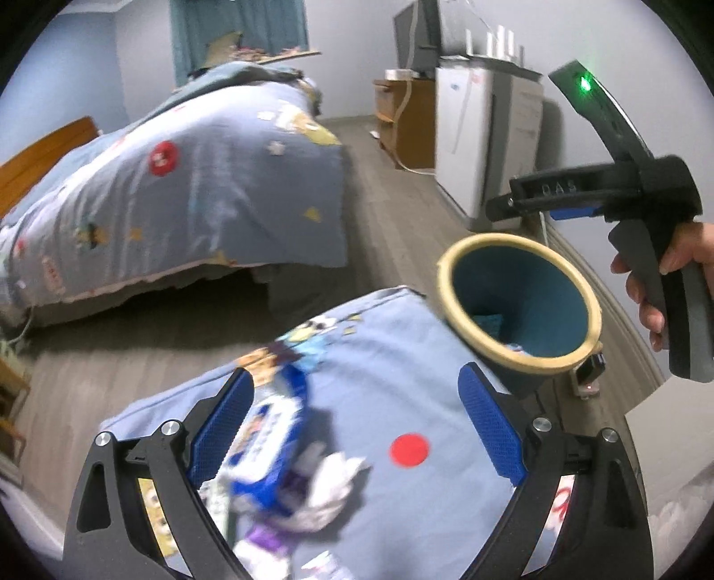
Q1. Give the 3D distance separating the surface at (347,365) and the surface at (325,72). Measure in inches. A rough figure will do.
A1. roughly 117 in

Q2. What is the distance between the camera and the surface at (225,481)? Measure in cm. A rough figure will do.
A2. roughly 17 cm

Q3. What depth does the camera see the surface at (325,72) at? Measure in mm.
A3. roughly 2111 mm

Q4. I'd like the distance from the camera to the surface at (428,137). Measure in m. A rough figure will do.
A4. roughly 1.22 m

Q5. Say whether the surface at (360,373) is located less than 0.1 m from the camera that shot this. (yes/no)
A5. no

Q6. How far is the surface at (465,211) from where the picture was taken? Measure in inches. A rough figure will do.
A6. roughly 35 in

